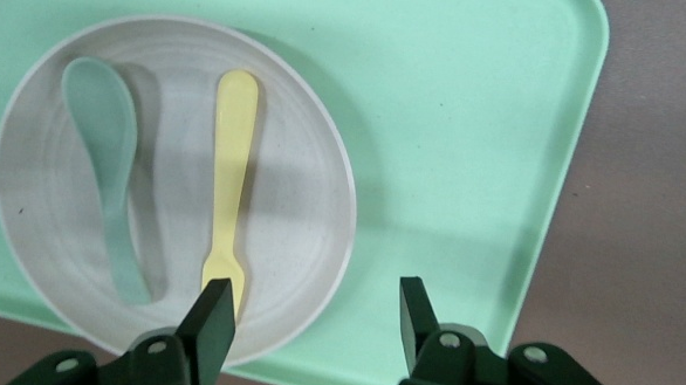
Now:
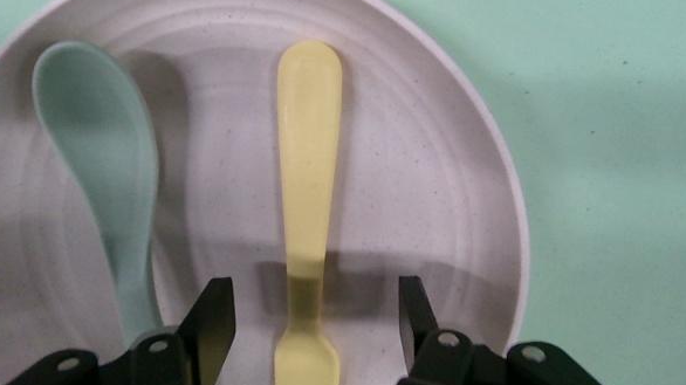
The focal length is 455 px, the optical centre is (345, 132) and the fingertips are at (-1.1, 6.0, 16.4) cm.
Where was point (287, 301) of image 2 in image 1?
[212, 234]
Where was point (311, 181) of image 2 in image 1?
[234, 161]
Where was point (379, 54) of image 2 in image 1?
[282, 84]
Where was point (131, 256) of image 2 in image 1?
[115, 195]
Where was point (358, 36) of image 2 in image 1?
[269, 72]
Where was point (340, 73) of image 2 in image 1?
[256, 93]
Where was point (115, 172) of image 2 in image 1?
[109, 140]
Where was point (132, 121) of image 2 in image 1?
[123, 110]
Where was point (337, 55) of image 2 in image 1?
[256, 81]
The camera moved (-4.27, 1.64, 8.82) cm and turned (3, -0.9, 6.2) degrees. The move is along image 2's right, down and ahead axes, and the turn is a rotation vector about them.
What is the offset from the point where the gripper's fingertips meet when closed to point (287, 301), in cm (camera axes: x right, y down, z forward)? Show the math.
Same point in image 1: (212, 234)
Lens distortion: small
With the camera's turn undone = (212, 234) rotated by (-3, 0.9, -6.2) degrees = (231, 272)
Parallax in x = 231 - 287 = -56 px
Pixels from centre = 231 - 345 = -114 px
Depth = (focal length · move right - pixels from centre · move ahead) / parallax = (455 · (-4.27) - (-114) · 8.82) / (-56) = (-1942.85 - (-1005.48)) / (-56) = -937.37 / (-56) = 16.7 cm
Right of the camera = (x - centre x) · depth / focal length = (287 - 345) · 16.7 / 455 = -2.1 cm
Down from the camera = (y - centre y) · depth / focal length = (301 - 132) · 16.7 / 455 = 6.2 cm
Offset = (right, down, depth) - fingertips = (-2.1, 6.2, 16.7) - (-1.1, 6.0, 16.4) = (-1.0, 0.2, 0.3) cm
Would the fingertips close on that exact spot? yes
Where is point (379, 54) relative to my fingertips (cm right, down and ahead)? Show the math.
Same point in image 1: (282, 84)
Lens distortion: small
With the camera's turn undone = (282, 84) rotated by (-3, 0.9, -6.2) degrees = (286, 115)
Parallax in x = 286 - 379 = -93 px
Pixels from centre = 286 - 345 = -59 px
Depth = (focal length · move right - pixels from centre · move ahead) / parallax = (455 · (-4.27) - (-59) · 8.82) / (-93) = (-1942.85 - (-520.38)) / (-93) = -1422.47 / (-93) = 15.3 cm
Right of the camera = (x - centre x) · depth / focal length = (379 - 345) · 15.3 / 455 = 1.1 cm
Down from the camera = (y - centre y) · depth / focal length = (54 - 132) · 15.3 / 455 = -2.6 cm
Offset = (right, down, depth) - fingertips = (1.1, -2.6, 15.3) - (-1.1, 6.0, 16.4) = (2.2, -8.6, -1.1) cm
Would the fingertips close on that exact spot? no
